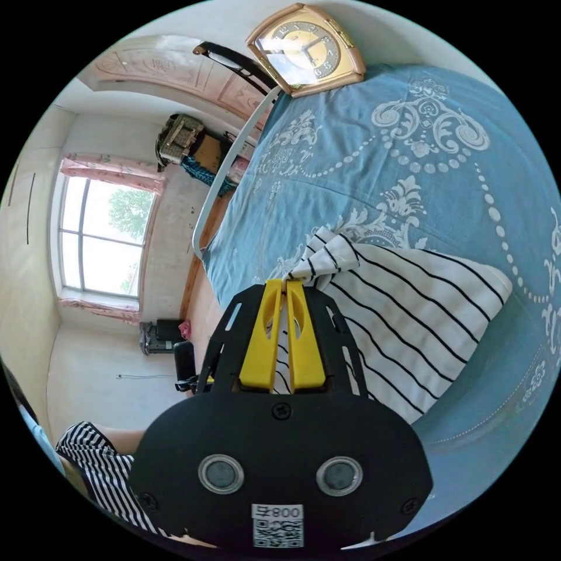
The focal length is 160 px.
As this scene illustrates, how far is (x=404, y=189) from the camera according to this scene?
213 millimetres

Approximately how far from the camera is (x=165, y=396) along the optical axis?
2.629 metres

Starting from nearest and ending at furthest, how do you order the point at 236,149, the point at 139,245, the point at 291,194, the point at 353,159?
the point at 353,159, the point at 291,194, the point at 236,149, the point at 139,245

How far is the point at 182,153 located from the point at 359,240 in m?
2.457

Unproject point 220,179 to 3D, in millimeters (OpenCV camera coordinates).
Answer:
(-304, -510, 663)

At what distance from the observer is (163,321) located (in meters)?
3.523

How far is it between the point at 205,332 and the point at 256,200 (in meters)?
2.869

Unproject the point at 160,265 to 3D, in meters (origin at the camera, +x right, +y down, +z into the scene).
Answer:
(-2.656, -0.405, 2.955)

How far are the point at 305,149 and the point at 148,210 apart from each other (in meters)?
3.487

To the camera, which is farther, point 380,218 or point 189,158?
point 189,158

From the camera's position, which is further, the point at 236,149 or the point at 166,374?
the point at 166,374

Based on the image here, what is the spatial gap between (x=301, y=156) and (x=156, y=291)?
4.135 m

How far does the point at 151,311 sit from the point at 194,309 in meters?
1.260

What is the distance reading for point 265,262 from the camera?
1.555 feet

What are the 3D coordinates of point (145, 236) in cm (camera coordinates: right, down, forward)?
(-277.6, -96.6, 252.2)

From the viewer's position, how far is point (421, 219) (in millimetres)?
194

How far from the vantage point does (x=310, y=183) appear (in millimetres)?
383

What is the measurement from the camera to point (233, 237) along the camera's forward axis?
25.90 inches

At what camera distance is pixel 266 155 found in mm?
578

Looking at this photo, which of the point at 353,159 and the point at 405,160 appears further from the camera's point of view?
the point at 353,159

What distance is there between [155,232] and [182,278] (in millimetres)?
1237

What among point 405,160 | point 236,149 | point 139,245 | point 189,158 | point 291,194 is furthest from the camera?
point 139,245

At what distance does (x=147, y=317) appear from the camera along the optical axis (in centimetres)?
329.9
